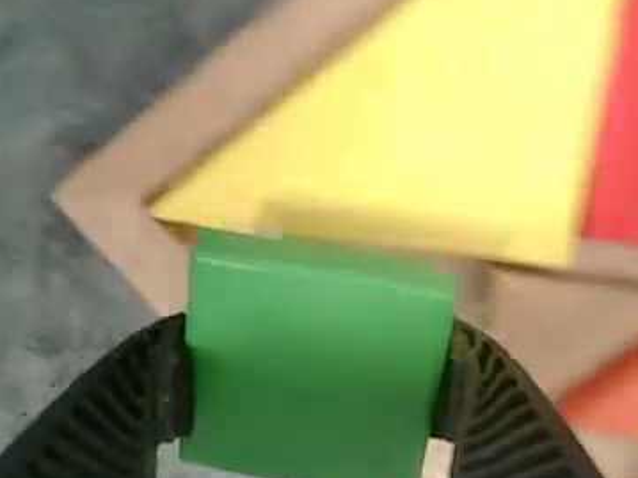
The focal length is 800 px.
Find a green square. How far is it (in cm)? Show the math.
Location: (317, 340)
Opposite edges: (187, 340), (435, 386)
Apparent size = √((435 - 187)² + (386 - 340)²) = 252 px
Actual size ≈ 3.6 cm
Depth = focal length · actual size / apparent size = 800 · 3.6 / 252 = 11.4 cm
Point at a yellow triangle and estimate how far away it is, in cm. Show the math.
Location: (443, 135)
Opposite edges: (396, 10), (577, 230)
Apparent size = √((577 - 396)² + (230 - 10)²) = 285 px
Actual size ≈ 4.7 cm
Depth = focal length · actual size / apparent size = 800 · 4.7 / 285 = 13.2 cm
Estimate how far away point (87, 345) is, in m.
0.147
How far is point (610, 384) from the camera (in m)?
0.145
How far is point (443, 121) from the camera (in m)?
0.130
